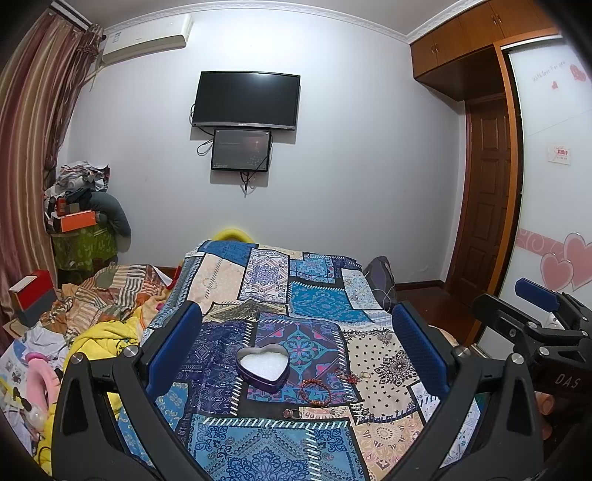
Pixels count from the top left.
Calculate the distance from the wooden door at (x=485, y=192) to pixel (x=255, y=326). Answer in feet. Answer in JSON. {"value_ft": 7.1}
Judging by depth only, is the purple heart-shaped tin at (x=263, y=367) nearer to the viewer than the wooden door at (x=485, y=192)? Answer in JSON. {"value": true}
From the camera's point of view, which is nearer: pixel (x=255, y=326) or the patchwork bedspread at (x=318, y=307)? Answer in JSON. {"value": "pixel (x=255, y=326)"}
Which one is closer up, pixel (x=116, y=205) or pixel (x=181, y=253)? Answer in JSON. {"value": "pixel (x=116, y=205)"}
